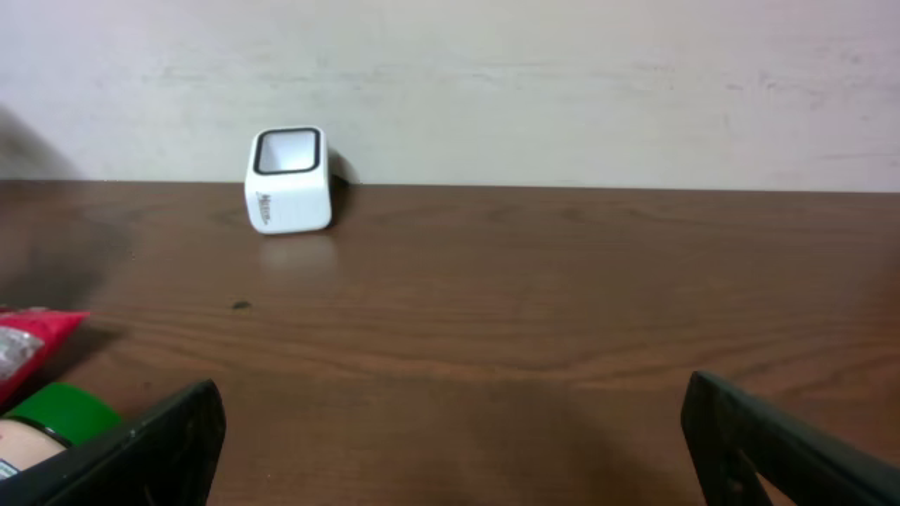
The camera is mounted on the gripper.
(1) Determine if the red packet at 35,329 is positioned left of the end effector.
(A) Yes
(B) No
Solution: A
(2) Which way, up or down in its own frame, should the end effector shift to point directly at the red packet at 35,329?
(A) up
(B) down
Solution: B
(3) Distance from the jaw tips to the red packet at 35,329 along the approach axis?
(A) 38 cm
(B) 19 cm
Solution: B
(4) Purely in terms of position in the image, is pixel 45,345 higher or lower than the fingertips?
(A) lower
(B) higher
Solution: B
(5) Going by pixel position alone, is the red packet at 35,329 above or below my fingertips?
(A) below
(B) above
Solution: B
